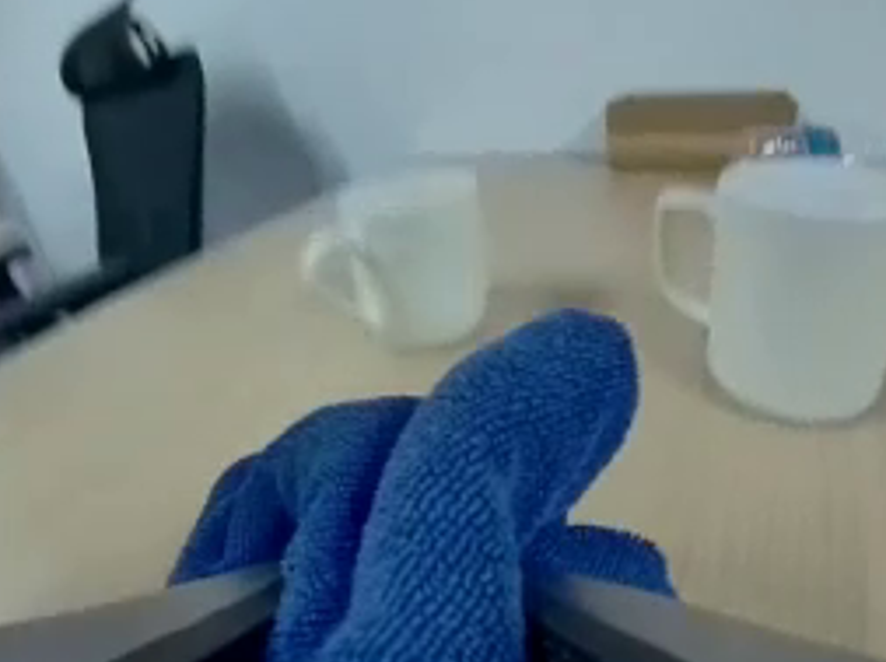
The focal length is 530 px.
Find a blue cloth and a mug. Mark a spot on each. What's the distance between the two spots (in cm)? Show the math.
Blue cloth: pixel (407, 520), depth: about 7.9 cm
Mug: pixel (400, 257), depth: about 29.7 cm
Difference across the image: about 6.3 cm
Depth difference = 29.7 - 7.9 = 21.8 cm
Straight-line distance = sqrt(difference across the image^2 + depth difference^2) = sqrt(6.3^2 + 21.8^2) = 22.7 cm
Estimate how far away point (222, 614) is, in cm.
7.6
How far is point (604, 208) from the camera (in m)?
0.514
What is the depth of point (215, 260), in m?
0.560
